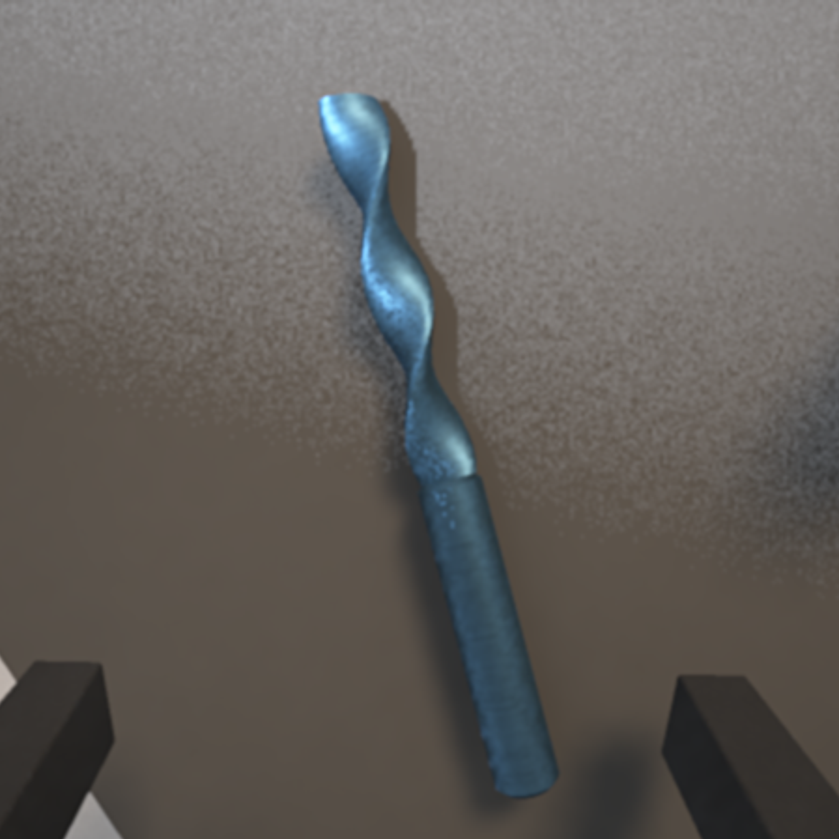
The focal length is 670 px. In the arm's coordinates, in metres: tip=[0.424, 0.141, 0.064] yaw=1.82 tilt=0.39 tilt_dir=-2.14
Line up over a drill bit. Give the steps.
Drill bit: at (443, 464)
Where the gripper would land: (430, 641)
Offset right in the picture ≈ 0.002 m
Offset up in the picture ≈ 0.033 m
Picture right, in the arm's axes = (cos(yaw), sin(yaw)) = (cos(1.82), sin(1.82)) = (-0.247, 0.969)
Picture up, in the arm's axes = (-sin(yaw), cos(yaw)) = (-0.969, -0.247)
Move = offset right × picture right + offset up × picture up = 0.002 × (-0.247, 0.969) + 0.033 × (-0.969, -0.247) = (-0.032, -0.006) m
Target = tip + move = (0.424, 0.141) + (-0.032, -0.006) = (0.392, 0.135) m
Distance to move = √((-0.032)² + (-0.006)²) = 0.033 m
Lined up before the move (within 0.02 m)? 0.033 ≥ 0.02, so no
